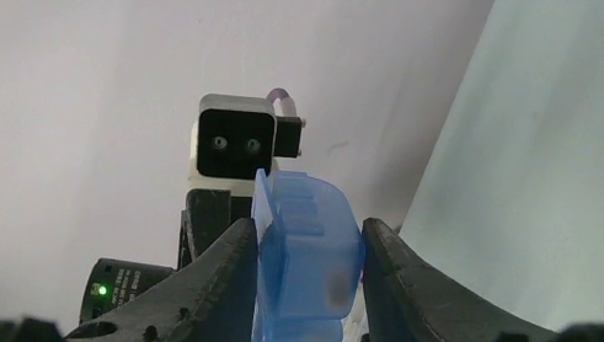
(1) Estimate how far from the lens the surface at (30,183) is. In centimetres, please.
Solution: 69.6 centimetres
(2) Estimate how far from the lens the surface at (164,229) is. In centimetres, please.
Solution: 75.1 centimetres
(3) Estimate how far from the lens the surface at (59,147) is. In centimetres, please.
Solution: 68.9 centimetres
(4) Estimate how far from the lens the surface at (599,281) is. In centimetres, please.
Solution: 43.0 centimetres
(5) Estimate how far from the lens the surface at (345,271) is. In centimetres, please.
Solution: 13.4 centimetres
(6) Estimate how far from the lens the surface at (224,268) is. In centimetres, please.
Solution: 10.4 centimetres
